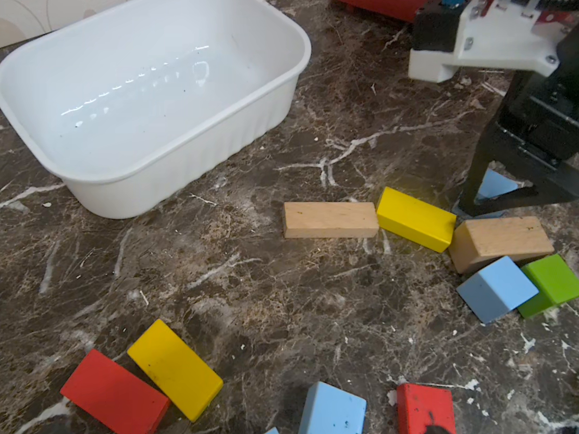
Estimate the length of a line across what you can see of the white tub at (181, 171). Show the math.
Physical size ≈ 16.5 cm
Edges: (111, 8), (215, 166)
Size in the image = √((215 - 111)² + (166 - 8)²) = 189 px
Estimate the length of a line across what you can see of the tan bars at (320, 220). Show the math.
Physical size ≈ 7.6 cm
Edges: (284, 220), (377, 220)
Size in the image = 377 - 284 = 93 px
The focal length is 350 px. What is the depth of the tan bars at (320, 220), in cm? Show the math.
Distance = focal length × physical size / size in the image = 350 × 7.6 / 93 = 28.6 cm
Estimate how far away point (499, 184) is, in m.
0.284
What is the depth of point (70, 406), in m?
0.222
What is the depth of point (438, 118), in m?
0.363
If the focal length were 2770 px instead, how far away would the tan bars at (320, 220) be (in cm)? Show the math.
Distance = focal length × physical size / size in the image = 2770 × 7.6 / 93 = 226.4 cm
